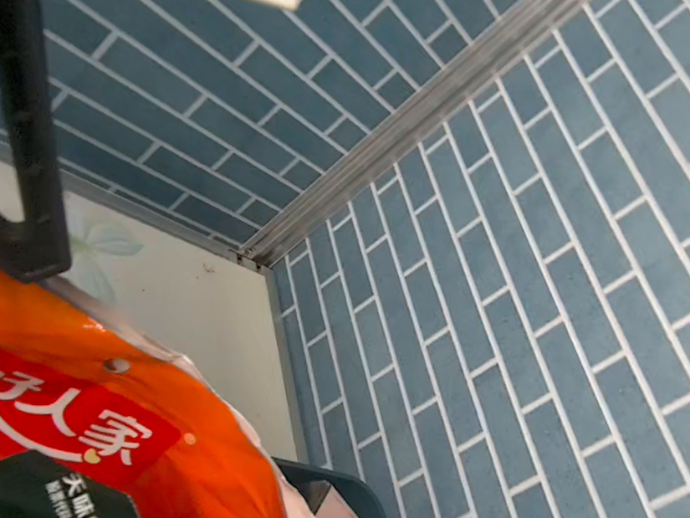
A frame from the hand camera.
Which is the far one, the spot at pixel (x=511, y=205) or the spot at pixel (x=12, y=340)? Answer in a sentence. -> Checking the spot at pixel (x=511, y=205) against the spot at pixel (x=12, y=340), the farther from the camera turns out to be the spot at pixel (x=511, y=205).
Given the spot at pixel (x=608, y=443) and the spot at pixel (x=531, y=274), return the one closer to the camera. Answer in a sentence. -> In the depth comparison of the spot at pixel (x=608, y=443) and the spot at pixel (x=531, y=274), the closer one is the spot at pixel (x=608, y=443).
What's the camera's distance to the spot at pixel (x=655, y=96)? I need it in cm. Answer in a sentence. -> Seen from the camera, the spot at pixel (x=655, y=96) lies at a depth of 53.0cm.
